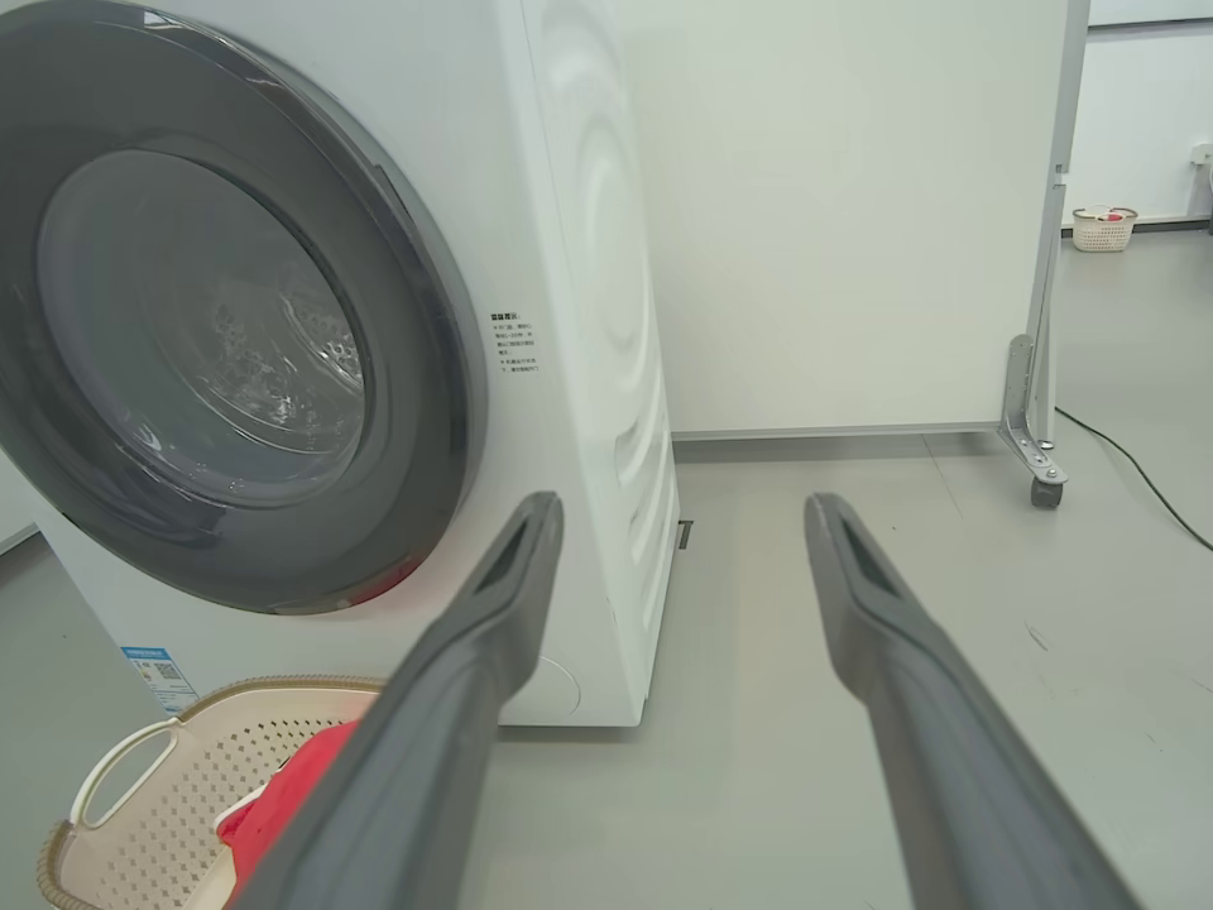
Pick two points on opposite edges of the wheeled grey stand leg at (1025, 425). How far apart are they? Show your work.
True span ≈ 23.2 cm
Endpoints: (1009, 357), (1044, 507)
Apparent span = √((1044 − 1009)² + (507 − 357)²) = 154 px
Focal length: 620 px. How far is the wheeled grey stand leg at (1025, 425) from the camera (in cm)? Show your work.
Distance = focal length × true span ÷ apparent span = 620 × 23.2 ÷ 154 = 93.4 cm
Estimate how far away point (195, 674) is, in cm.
64.5
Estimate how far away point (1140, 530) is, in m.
0.83
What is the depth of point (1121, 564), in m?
0.78
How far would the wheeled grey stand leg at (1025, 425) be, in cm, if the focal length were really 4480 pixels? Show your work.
Distance = focal length × true span ÷ apparent span = 4480 × 23.2 ÷ 154 = 674.9 cm
